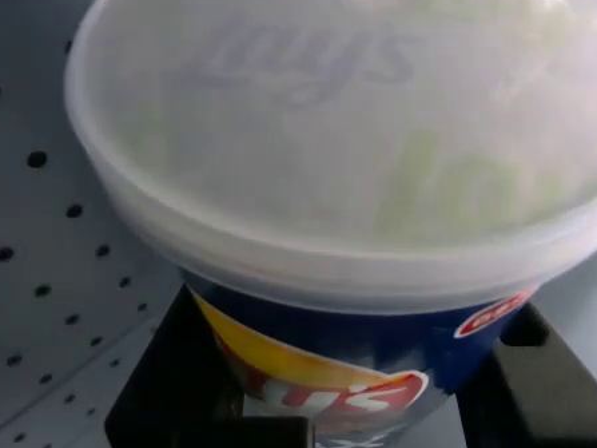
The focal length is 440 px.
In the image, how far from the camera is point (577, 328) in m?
0.261

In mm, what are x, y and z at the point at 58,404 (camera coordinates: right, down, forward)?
(-122, 91, 221)

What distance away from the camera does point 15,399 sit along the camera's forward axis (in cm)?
19.9

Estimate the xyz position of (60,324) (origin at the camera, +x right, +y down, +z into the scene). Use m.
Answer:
(-0.106, 0.045, 0.195)

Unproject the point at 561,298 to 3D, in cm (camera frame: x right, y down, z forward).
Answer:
(16.9, 4.8, 27.4)

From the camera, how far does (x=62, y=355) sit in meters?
0.205

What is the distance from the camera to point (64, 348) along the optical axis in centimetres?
20.4

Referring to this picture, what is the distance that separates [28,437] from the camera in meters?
0.219

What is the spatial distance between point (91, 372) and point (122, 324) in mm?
31

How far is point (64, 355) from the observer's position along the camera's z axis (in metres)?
0.206

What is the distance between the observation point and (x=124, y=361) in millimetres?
240

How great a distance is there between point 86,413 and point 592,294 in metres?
0.313

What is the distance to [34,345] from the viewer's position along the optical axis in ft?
0.624

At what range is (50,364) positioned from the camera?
0.203m
